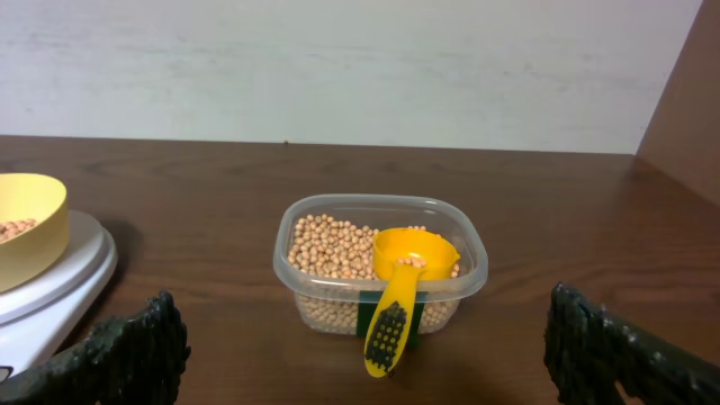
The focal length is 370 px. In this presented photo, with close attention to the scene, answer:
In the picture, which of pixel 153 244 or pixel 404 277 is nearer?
pixel 404 277

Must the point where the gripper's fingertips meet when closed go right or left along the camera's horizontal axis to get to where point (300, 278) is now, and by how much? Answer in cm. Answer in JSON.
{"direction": "left", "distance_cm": 3.7}

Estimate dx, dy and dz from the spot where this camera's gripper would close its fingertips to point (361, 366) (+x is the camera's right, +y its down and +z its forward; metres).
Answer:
(0.004, 0.087, 0.172)

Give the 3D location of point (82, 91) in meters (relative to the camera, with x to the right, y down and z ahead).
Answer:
(-0.412, -0.164, 0.543)

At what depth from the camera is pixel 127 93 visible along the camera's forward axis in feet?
1.80

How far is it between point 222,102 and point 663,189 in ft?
2.29

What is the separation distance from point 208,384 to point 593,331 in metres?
0.25

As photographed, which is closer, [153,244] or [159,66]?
[153,244]

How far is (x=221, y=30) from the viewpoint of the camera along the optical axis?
516mm

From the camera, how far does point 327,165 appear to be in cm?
54.7

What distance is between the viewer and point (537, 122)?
62.9cm

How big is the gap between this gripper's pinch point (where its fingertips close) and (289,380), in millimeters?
190

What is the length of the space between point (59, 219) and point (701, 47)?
2.814 ft

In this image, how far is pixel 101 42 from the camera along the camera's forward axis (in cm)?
51.2

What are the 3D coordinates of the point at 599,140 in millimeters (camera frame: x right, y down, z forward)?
(441, -110, 657)

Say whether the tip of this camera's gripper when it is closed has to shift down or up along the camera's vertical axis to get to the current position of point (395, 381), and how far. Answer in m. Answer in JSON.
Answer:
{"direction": "down", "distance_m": 0.094}

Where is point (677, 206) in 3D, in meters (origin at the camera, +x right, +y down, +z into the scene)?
(0.462, 0.008, 0.519)

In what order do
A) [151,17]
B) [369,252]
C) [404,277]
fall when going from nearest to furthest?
[404,277]
[369,252]
[151,17]

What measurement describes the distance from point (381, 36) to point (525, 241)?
1.150ft

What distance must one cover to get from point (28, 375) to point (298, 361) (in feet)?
0.73

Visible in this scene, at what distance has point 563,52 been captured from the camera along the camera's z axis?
57.5 centimetres

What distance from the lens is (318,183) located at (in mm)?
498

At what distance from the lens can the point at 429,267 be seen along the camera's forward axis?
29.5 cm

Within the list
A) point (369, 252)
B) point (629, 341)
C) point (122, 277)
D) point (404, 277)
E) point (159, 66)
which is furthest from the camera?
point (159, 66)

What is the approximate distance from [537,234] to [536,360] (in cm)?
18.9

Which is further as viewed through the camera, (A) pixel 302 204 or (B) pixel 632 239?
(B) pixel 632 239

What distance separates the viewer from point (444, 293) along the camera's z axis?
24.2cm
